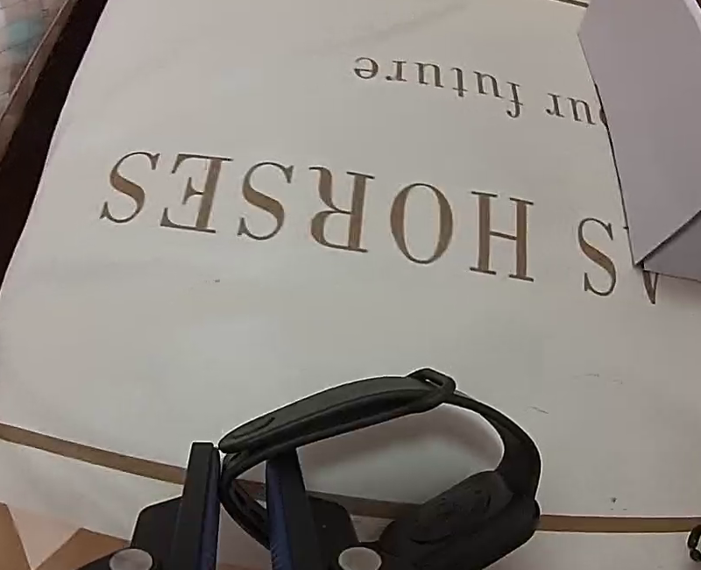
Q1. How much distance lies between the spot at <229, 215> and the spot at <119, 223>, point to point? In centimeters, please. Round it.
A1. 4

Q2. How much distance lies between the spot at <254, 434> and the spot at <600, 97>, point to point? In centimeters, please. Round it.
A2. 19

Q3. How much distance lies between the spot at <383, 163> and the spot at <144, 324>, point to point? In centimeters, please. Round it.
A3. 9

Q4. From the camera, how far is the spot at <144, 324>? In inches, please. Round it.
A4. 6

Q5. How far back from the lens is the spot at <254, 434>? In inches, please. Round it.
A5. 5

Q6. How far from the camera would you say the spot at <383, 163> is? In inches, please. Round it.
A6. 7

